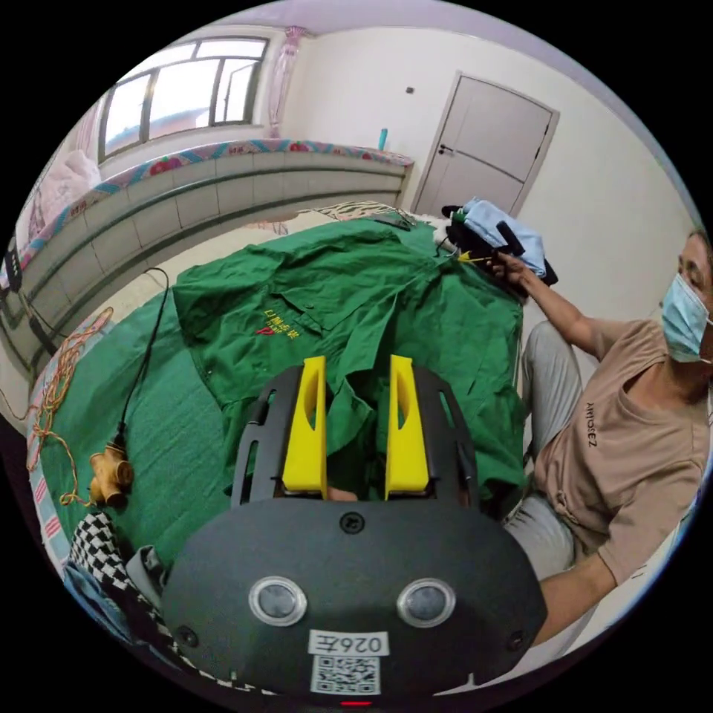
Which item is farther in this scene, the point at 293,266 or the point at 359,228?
the point at 359,228

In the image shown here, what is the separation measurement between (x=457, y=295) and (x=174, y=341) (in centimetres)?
69.2

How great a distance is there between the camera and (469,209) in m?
0.688

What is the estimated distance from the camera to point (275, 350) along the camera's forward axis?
0.331 metres

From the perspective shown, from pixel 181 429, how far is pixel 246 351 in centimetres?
16.1

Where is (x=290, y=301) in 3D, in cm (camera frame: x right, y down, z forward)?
(-14.1, -12.6, 40.1)

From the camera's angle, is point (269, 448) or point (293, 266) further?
point (293, 266)

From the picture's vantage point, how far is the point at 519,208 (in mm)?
1542

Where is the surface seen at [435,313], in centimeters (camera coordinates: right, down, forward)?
(19.0, -12.5, 49.5)

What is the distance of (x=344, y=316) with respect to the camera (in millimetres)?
419

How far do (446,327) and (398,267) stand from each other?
240 mm

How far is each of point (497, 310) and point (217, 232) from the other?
4.679 ft

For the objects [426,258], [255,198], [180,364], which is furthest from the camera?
[255,198]

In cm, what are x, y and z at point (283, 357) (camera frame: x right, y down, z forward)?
(-12.5, -0.9, 32.7)

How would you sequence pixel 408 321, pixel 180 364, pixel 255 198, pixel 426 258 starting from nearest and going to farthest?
pixel 180 364 < pixel 408 321 < pixel 426 258 < pixel 255 198

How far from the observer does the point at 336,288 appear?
0.473 meters

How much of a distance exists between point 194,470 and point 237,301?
12.08 inches

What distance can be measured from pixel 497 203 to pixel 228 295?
2.831 metres

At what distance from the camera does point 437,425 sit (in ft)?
0.263

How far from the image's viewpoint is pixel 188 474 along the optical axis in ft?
0.666

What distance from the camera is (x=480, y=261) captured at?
732 millimetres

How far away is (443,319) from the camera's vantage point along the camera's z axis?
0.492m
